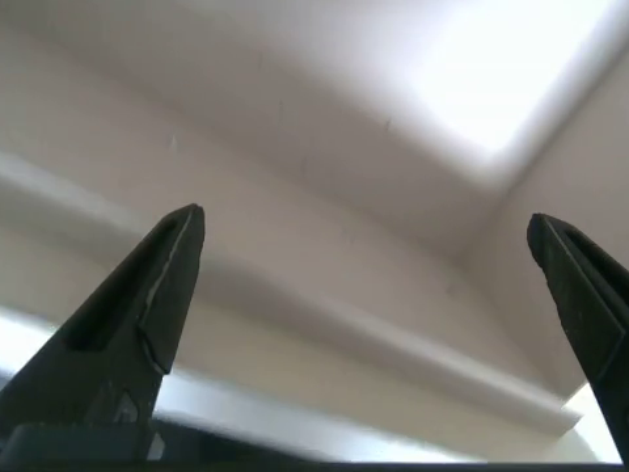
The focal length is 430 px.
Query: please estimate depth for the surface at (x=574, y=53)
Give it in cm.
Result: 24.8 cm
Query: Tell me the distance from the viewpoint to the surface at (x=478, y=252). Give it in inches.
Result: 11.0 in
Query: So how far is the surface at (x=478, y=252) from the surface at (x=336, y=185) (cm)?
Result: 10.5 cm
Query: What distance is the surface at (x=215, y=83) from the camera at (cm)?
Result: 25.1 cm
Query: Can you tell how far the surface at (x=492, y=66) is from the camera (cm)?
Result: 25.3 cm
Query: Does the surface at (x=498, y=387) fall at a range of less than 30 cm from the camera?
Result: yes
